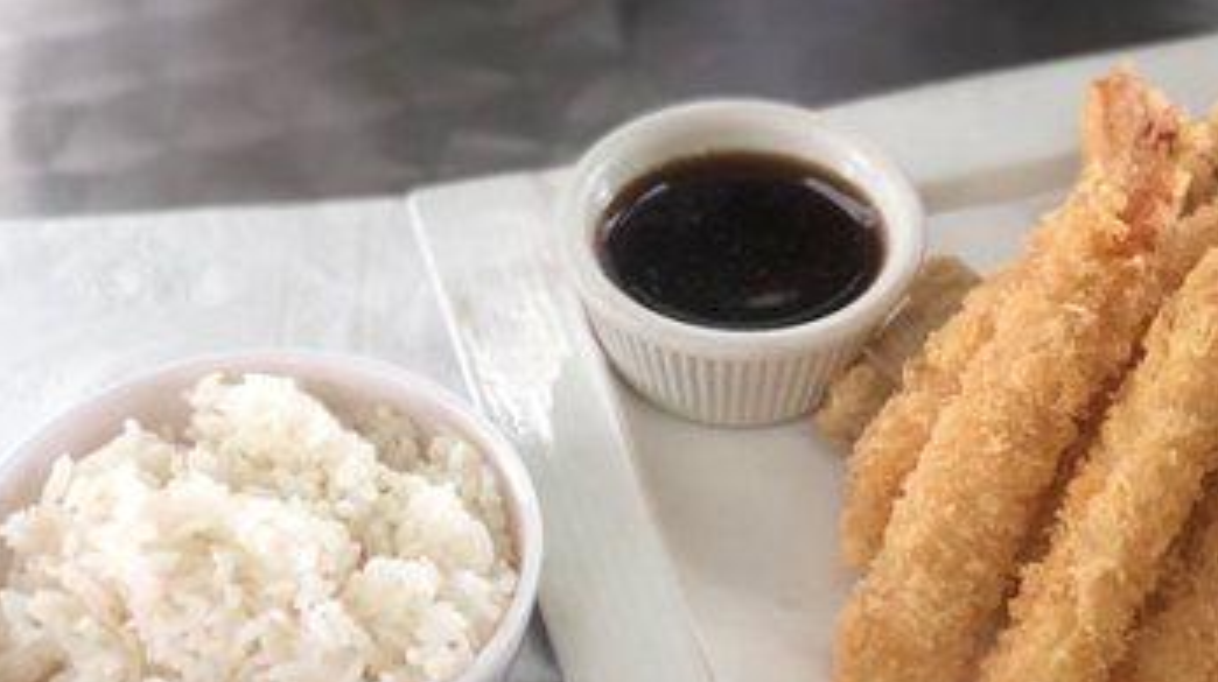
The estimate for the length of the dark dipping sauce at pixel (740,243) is 6.0 centimeters.
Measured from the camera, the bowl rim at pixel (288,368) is 61.9 centimeters away.
